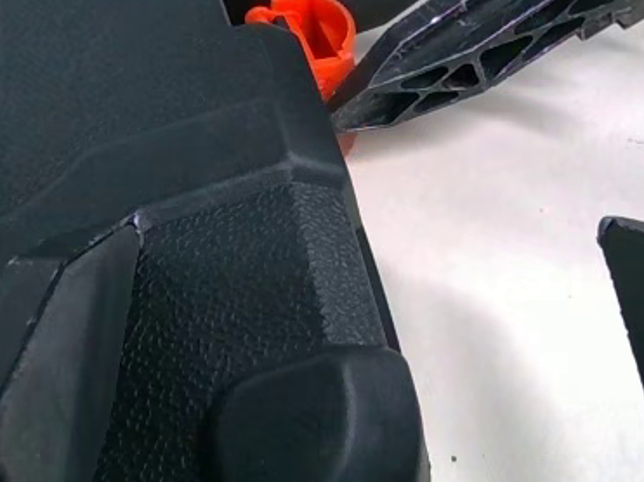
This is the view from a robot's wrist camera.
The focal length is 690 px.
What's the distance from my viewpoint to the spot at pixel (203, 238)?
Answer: approx. 0.107m
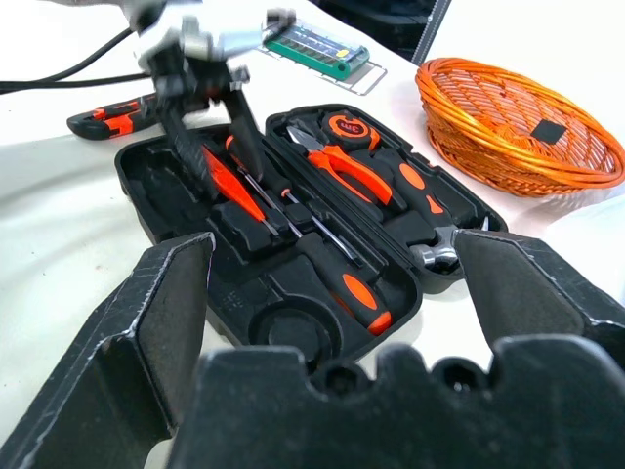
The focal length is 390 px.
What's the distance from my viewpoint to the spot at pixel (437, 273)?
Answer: approx. 0.317m
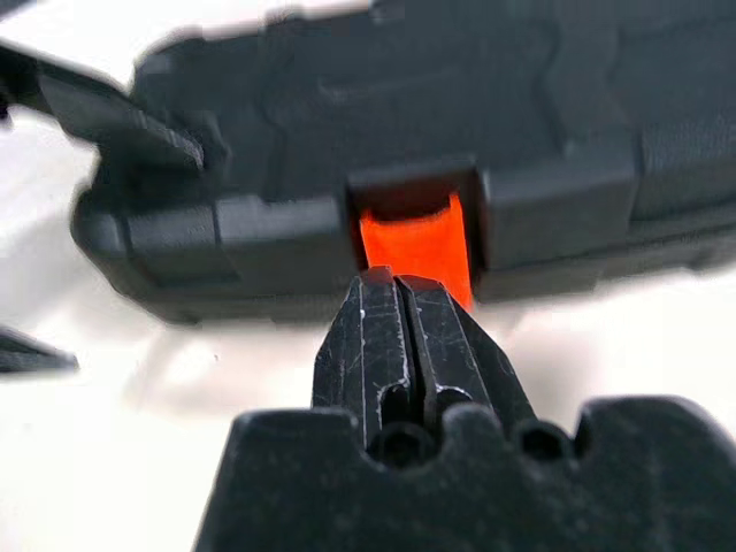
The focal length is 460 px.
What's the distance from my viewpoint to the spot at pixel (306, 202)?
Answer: approx. 0.126m
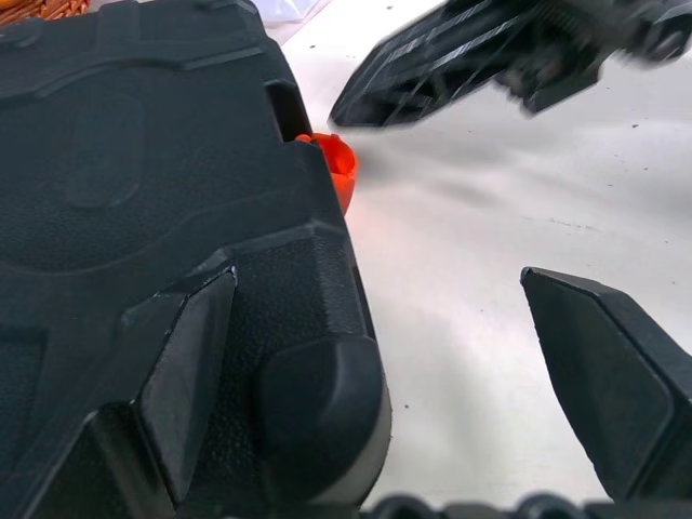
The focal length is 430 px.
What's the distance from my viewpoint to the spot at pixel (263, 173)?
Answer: approx. 0.122m
